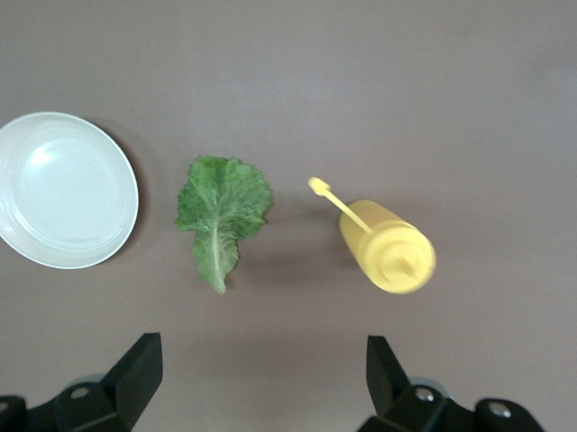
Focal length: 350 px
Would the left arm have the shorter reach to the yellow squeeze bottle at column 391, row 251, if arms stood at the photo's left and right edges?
No.
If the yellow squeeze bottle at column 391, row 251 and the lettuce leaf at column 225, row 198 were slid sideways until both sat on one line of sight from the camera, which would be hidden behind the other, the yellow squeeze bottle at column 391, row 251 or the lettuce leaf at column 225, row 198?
The lettuce leaf.
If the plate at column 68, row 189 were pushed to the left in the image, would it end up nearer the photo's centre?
No.
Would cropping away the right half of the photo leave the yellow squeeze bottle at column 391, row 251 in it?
No.
